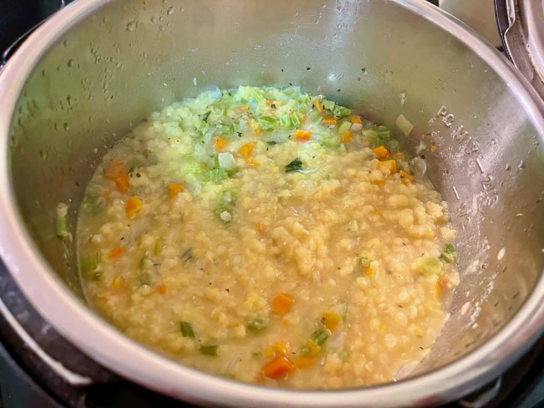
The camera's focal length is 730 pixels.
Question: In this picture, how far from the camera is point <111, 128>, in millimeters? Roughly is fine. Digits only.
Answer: 463

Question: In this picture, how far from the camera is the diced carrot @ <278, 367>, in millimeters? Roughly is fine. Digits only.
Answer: 363

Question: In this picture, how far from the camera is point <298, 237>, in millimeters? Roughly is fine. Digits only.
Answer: 413

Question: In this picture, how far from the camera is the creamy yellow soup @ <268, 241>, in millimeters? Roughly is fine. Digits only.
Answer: 415

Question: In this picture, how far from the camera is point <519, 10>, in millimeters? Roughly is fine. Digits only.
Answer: 434

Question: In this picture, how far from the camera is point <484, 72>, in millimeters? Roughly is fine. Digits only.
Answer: 427

